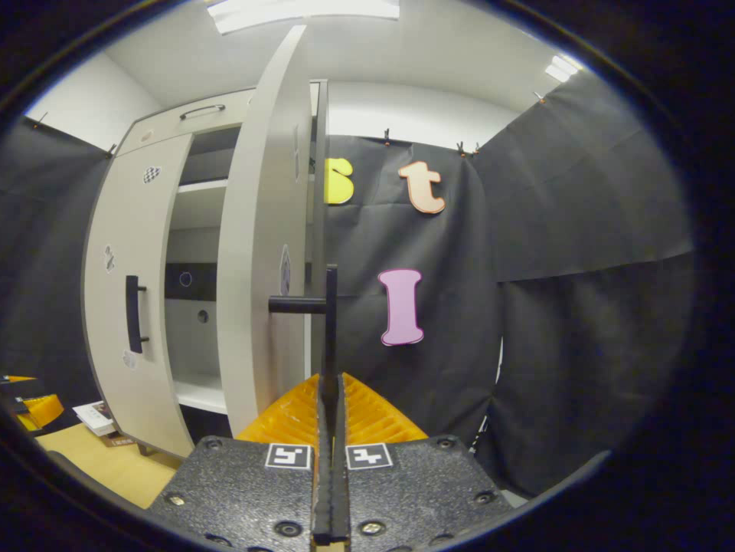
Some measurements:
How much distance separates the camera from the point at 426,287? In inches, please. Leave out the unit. 35.5
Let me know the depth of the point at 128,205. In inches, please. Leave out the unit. 11.1
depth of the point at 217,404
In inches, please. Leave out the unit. 13.2
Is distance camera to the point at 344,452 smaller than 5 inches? yes
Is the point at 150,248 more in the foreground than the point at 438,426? yes
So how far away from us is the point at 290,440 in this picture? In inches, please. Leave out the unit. 2.6
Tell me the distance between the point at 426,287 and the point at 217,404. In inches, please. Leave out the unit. 30.8
